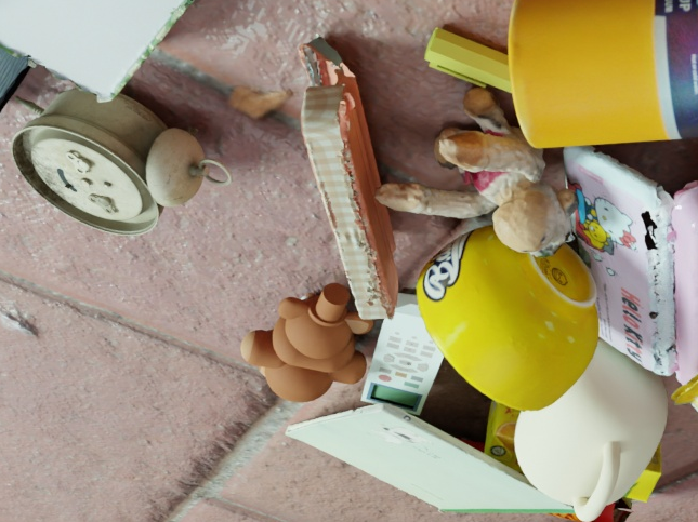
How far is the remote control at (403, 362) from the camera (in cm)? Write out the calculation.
Edges: (414, 294), (381, 402)
Real size parallel to the image plane ≈ 8.6 cm
Apparent size = √((414 - 381)² + (402 - 294)²) = 113 px
Focal length ≈ 990 px
Depth = focal length × real size / apparent size = 990 × 8.6 / 113 = 75.3 cm
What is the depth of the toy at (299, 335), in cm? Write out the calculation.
Edges: (274, 393), (372, 321)
Real size parallel to the image plane ≈ 9.0 cm
Apparent size = √((372 - 274)² + (393 - 321)²) = 122 px
Depth = focal length × real size / apparent size = 990 × 9.0 / 122 = 73.0 cm
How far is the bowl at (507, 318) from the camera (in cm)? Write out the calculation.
Edges: (492, 228), (492, 399)
Real size parallel to the image plane ≈ 10.4 cm
Apparent size = 399 - 228 = 171 px
Depth = focal length × real size / apparent size = 990 × 10.4 / 171 = 60.2 cm
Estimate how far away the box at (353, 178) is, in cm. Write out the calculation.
Edges: (312, 41), (382, 319)
Real size parallel to the image plane ≈ 16.5 cm
Apparent size = √((382 - 312)² + (319 - 41)²) = 287 px
Depth = focal length × real size / apparent size = 990 × 16.5 / 287 = 56.9 cm
